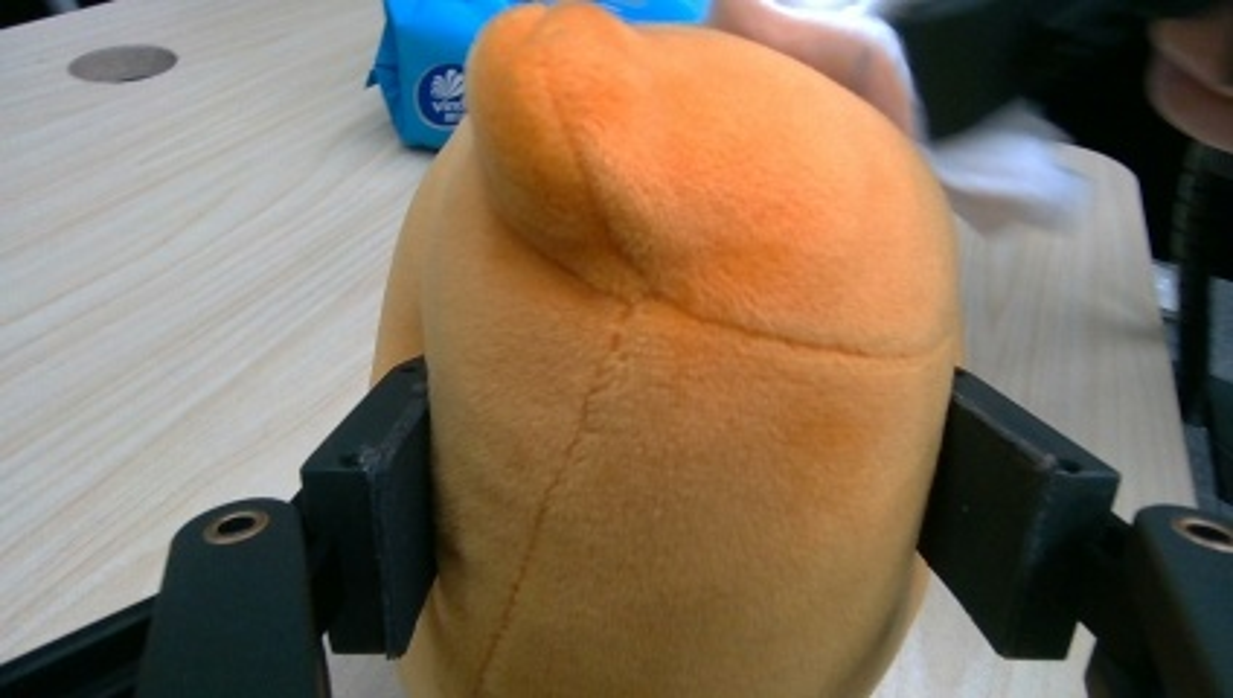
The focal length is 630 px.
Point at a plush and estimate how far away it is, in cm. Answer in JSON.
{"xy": [673, 286], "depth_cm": 5.8}
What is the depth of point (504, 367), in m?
0.063
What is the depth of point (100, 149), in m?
0.281
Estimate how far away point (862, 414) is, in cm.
6.2
